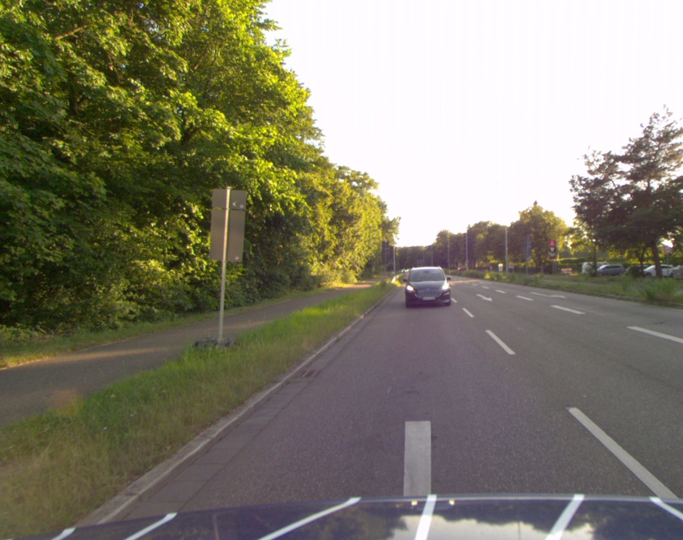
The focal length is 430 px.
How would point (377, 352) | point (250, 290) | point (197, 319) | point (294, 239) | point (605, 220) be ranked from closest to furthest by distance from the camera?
point (377, 352) → point (197, 319) → point (250, 290) → point (294, 239) → point (605, 220)

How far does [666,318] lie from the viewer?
10.7 m

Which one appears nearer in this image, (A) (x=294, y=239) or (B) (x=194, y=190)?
(B) (x=194, y=190)

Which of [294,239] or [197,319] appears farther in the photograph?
[294,239]

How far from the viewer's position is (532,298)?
1949cm

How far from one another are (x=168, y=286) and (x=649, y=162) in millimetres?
36348

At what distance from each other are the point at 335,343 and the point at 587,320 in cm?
734

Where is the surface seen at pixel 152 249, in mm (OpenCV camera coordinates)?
(-5183, -564, 13931)

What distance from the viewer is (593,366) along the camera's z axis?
20.7ft

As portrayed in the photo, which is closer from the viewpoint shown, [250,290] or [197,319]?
[197,319]

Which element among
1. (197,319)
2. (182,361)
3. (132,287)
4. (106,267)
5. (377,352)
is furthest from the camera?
(197,319)

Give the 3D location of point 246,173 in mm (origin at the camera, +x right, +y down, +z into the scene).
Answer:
(-2706, -2936, 14240)

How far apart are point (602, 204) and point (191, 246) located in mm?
35162

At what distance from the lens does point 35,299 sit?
1161 cm

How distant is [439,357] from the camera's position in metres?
8.07

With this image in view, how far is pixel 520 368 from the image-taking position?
662 cm

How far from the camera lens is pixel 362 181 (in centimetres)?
6591

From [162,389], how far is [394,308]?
1303cm

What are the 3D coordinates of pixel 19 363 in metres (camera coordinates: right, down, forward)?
(-5.24, 1.59, 8.61)

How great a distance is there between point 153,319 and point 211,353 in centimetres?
630

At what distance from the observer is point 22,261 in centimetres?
1035

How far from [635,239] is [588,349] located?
3915 cm

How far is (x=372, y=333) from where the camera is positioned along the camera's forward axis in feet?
38.1
